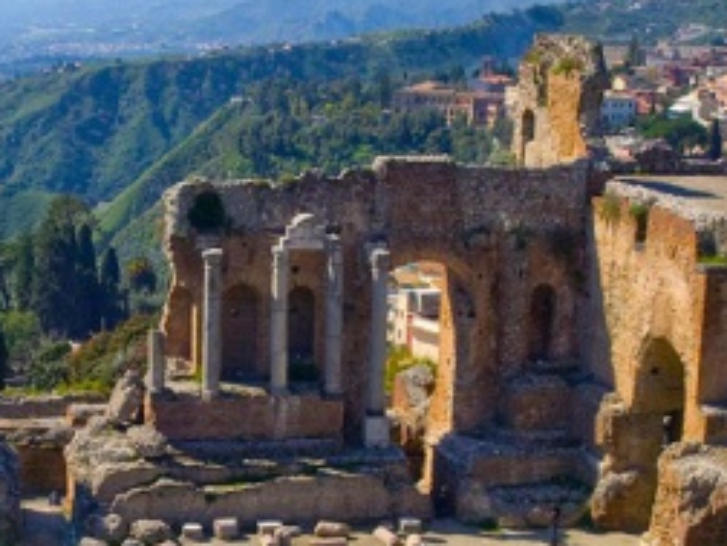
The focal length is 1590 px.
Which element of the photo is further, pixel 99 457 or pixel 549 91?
pixel 549 91

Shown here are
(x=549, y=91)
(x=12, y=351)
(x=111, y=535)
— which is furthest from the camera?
(x=12, y=351)

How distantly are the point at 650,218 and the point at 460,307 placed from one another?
3.87m

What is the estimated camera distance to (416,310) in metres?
60.3

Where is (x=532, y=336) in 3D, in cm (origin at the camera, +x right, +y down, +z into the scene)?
(323, 123, 3196)

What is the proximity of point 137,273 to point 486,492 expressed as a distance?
1702 inches

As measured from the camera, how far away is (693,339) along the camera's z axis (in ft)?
92.8

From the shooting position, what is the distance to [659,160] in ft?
111

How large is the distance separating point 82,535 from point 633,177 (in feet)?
43.4

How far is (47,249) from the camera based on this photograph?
6403 centimetres

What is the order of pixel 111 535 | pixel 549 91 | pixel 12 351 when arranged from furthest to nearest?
pixel 12 351
pixel 549 91
pixel 111 535

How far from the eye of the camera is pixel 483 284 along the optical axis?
101 ft

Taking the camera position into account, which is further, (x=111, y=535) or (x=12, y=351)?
(x=12, y=351)

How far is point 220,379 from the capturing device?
29626 mm

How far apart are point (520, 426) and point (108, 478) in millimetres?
8213

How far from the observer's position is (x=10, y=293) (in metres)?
67.7

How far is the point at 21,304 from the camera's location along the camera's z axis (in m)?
65.6

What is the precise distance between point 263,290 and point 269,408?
238cm

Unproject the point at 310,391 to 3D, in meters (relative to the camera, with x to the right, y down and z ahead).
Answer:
(-1.03, 2.18, 29.59)

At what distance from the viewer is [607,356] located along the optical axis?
30.8 metres

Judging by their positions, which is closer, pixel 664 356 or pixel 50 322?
pixel 664 356

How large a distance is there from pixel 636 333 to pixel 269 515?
24.4 feet

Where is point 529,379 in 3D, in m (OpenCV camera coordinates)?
(3.08, 2.02, 31.05)
